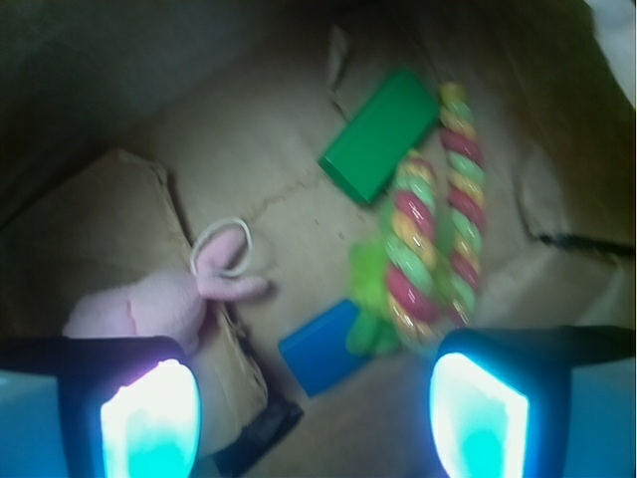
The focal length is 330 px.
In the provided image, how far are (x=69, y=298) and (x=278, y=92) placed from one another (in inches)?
6.16

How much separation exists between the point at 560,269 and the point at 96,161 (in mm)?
236

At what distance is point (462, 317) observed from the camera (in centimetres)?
14.6

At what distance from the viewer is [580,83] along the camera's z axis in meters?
0.118

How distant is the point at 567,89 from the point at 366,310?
126 millimetres

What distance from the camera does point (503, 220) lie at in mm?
174

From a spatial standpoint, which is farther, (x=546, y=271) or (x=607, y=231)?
(x=546, y=271)

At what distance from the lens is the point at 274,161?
17.5 centimetres

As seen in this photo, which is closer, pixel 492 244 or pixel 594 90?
pixel 594 90

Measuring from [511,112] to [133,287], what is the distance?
0.201 metres

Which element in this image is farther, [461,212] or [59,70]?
[461,212]

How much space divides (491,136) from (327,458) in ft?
0.590

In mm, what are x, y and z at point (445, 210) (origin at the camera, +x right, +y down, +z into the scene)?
(75, -17, 170)

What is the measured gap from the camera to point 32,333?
16.3 cm

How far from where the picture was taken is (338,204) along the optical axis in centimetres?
17.7

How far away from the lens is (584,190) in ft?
0.447

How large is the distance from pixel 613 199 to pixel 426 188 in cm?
7.7

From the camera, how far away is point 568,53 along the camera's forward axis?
0.116 metres

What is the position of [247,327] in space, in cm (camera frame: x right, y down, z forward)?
(-2.9, 4.4, 17.1)

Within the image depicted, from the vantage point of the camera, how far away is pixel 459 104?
0.161 m

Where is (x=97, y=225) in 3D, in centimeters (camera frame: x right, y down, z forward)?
(-10.7, -0.9, 16.6)
